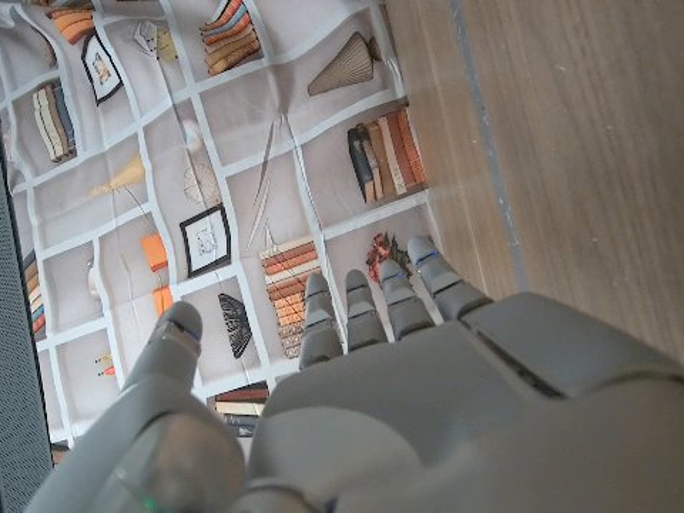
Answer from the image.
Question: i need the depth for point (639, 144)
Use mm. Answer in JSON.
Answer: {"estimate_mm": 140}

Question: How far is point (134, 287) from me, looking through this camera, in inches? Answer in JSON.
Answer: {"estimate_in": 23.2}

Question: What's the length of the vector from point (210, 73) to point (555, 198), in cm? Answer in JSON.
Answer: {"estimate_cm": 59.5}

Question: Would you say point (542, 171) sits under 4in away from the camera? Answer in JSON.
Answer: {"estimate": false}

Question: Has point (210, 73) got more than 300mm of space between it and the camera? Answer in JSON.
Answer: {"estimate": true}

